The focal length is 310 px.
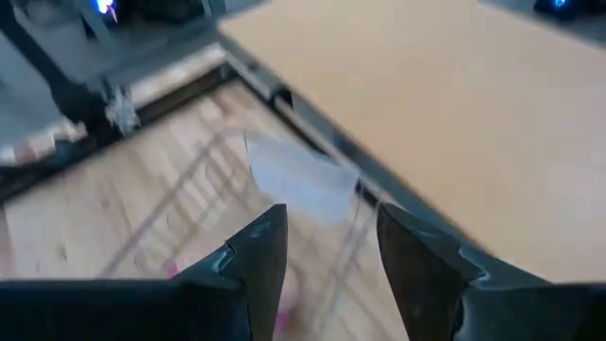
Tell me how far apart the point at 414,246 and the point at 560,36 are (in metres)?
1.169

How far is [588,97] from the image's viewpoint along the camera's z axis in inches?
29.70

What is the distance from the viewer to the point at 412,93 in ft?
2.686

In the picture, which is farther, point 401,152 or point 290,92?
point 290,92

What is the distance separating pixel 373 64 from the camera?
902 millimetres

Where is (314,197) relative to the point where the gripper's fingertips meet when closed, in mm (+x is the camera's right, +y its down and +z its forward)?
(11, 30, 438)

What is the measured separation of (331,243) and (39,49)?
720 mm

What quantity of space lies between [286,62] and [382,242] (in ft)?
3.004

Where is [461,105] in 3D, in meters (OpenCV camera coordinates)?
(0.403, -0.163, 0.777)

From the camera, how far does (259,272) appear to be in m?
0.065

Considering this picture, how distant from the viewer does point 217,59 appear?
0.981m

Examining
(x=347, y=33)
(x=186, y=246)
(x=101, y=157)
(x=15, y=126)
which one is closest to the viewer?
(x=186, y=246)

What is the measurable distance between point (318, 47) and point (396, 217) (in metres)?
0.967

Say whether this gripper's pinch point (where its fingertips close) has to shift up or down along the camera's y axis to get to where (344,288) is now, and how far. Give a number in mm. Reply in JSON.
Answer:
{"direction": "down", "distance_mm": 190}

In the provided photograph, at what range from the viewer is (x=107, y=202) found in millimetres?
701

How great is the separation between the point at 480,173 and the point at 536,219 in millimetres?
131

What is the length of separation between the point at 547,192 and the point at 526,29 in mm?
601

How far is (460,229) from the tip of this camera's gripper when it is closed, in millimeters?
571

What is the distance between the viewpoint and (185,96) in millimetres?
884

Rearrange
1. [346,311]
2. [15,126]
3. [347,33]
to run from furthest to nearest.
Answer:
[15,126]
[347,33]
[346,311]

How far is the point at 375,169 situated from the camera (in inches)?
27.30

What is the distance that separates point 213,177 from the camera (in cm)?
71.3

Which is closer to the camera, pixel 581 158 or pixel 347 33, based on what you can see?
pixel 581 158

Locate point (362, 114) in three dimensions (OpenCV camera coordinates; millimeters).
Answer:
(152, -143, 789)

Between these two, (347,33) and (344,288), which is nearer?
(344,288)

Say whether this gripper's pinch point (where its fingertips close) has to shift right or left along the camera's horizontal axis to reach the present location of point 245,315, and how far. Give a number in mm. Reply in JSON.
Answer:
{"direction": "left", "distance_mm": 21}

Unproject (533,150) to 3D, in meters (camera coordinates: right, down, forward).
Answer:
(0.514, -0.044, 0.680)
